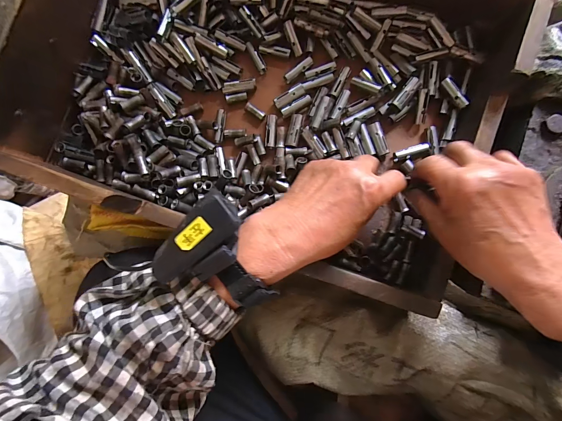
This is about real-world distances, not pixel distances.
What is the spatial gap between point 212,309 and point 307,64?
282 millimetres

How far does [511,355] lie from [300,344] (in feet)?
0.70

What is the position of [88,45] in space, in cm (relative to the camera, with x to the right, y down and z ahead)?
(-22.1, -18.9, 33.7)

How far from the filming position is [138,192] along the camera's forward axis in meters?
0.31

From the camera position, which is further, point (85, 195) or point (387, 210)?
point (387, 210)

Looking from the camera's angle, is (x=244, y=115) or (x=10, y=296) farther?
(x=10, y=296)

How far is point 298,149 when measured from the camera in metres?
0.33

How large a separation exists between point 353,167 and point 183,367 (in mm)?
198

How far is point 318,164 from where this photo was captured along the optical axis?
255mm

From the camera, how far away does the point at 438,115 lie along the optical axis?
0.33m

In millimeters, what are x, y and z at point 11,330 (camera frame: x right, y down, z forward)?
(-399, 178, 437)

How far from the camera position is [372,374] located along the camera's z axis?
31.7cm

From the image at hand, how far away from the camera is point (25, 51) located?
10.74 inches

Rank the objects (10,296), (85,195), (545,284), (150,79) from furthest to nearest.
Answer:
1. (10,296)
2. (150,79)
3. (85,195)
4. (545,284)

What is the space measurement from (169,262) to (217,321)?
0.195 ft

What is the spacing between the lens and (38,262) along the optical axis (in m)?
0.49

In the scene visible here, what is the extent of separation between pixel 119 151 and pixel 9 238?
368 mm

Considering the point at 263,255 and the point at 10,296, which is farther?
the point at 10,296

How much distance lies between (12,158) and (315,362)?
35.4cm

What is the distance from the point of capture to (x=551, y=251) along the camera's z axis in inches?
7.71

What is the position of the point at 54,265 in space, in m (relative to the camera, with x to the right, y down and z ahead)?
(-0.381, 0.093, 0.496)

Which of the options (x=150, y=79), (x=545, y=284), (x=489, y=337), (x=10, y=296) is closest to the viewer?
(x=545, y=284)

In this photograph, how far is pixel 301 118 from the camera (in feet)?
1.10
